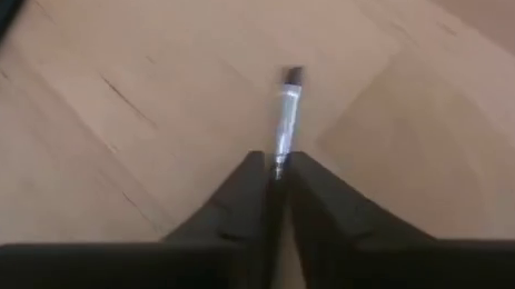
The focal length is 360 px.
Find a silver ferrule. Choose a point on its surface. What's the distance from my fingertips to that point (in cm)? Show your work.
Where the fingertips would meet: at (279, 167), depth ≈ 10.9 cm
Silver ferrule: at (293, 89), depth ≈ 10.8 cm
Forward = object depth − fingertip depth = 10.8 − 10.9 = -0.1 cm
Right of the fingertips ≈ 0.4 cm
Down from the fingertips ≈ -2.3 cm
Total distance = √(forward² + right² + down²) = √((-0.1)² + 0.4² + (-2.3)²) = 2.3 cm
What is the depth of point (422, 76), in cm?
11.1
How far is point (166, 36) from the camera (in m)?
0.111
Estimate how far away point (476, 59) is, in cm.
11.3
